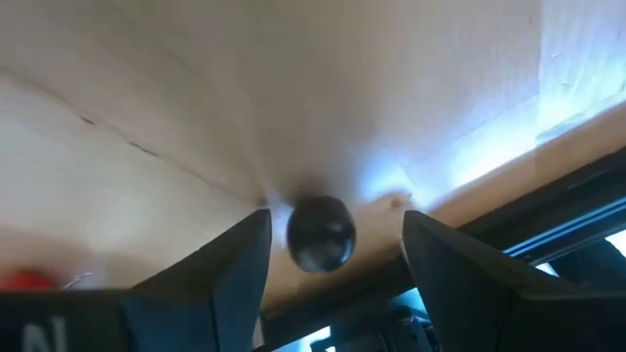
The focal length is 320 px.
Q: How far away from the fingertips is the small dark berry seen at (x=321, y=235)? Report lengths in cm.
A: 1.6
